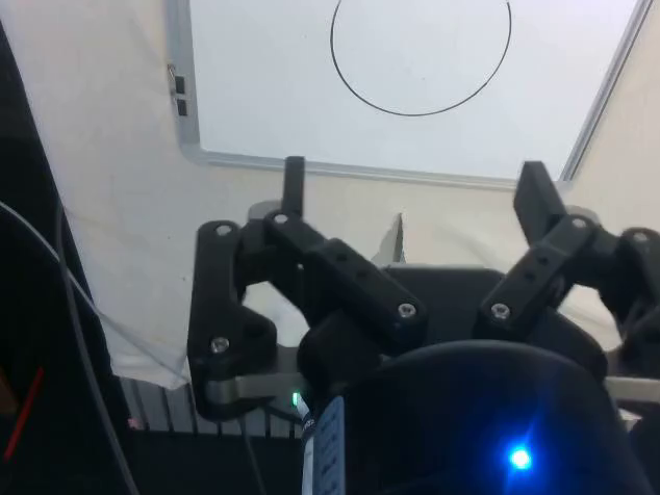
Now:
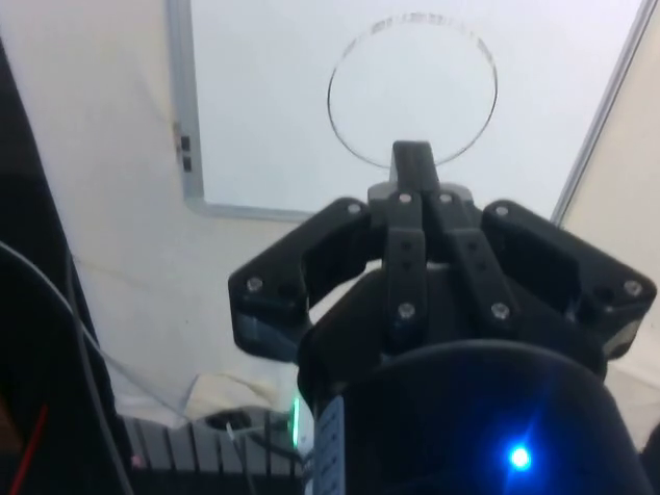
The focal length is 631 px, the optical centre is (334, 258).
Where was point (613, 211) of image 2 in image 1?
[629, 163]
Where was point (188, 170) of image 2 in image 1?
[183, 114]
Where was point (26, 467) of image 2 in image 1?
[22, 428]
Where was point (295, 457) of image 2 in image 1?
[294, 418]
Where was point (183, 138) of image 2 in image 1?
[178, 80]
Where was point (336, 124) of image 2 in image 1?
[340, 64]
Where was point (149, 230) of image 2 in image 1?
[143, 180]
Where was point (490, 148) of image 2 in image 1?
[502, 92]
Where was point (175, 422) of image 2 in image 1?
[173, 383]
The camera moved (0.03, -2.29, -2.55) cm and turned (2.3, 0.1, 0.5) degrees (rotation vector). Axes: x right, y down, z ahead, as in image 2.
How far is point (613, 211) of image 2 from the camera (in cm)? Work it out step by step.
Match in image 1: (629, 163)
Lens distortion: small
Without the rotation = (629, 163) rotated by (-2.3, -0.1, -0.5) degrees = (625, 186)
Disparity in y = 186 - 211 = -25 px
Pixels from centre = 186 - 258 = -72 px
Depth = (focal length × move down - pixels from centre × move ahead) / disparity = (631 × (-2.29) - (-72) × (-2.55)) / (-25) = (-1444.99 - 183.6) / (-25) = -1628.59 / (-25) = 65.1 cm
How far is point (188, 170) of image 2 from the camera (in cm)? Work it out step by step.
Match in image 1: (183, 114)
Lens distortion: small
Without the rotation = (183, 114) rotated by (-2.3, -0.1, -0.5) degrees = (182, 142)
Disparity in y = 142 - 170 = -28 px
Pixels from centre = 142 - 258 = -116 px
Depth = (focal length × move down - pixels from centre × move ahead) / disparity = (631 × (-2.29) - (-116) × (-2.55)) / (-28) = (-1444.99 - 295.8) / (-28) = -1740.79 / (-28) = 62.2 cm
